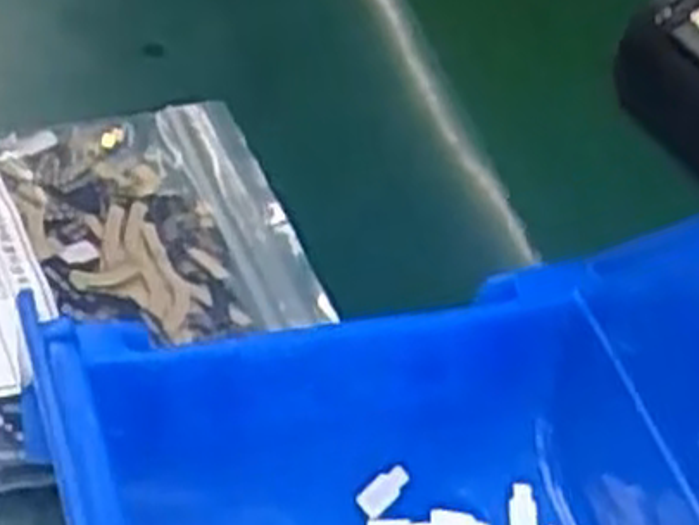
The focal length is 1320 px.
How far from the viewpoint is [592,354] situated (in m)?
0.244

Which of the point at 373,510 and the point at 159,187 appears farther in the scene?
the point at 159,187

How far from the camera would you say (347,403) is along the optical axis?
0.230 meters

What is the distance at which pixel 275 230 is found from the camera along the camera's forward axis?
29.3 cm

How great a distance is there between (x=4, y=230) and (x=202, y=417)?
68mm

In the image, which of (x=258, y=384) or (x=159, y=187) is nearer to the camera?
(x=258, y=384)

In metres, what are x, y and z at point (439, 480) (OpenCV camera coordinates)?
(0.016, 0.039, 0.242)

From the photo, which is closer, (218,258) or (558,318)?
(558,318)

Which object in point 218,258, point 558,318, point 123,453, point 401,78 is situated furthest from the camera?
point 401,78

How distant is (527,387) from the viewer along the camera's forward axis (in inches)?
9.52

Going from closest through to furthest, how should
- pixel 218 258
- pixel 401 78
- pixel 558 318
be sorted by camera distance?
pixel 558 318, pixel 218 258, pixel 401 78

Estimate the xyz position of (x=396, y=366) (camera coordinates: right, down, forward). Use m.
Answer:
(0.008, 0.018, 0.231)

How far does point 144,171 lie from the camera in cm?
29.7

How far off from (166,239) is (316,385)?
71 mm

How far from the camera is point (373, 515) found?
0.786 ft

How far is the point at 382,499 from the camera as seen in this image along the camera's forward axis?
0.240m

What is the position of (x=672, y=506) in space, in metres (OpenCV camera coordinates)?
(0.058, 0.044, 0.247)

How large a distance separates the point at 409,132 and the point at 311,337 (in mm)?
116

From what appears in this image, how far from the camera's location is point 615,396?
0.816ft

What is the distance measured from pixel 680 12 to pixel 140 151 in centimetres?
14.7

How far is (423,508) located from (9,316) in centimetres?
8.4

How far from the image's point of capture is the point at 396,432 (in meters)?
0.237

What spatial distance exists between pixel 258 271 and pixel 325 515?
67mm
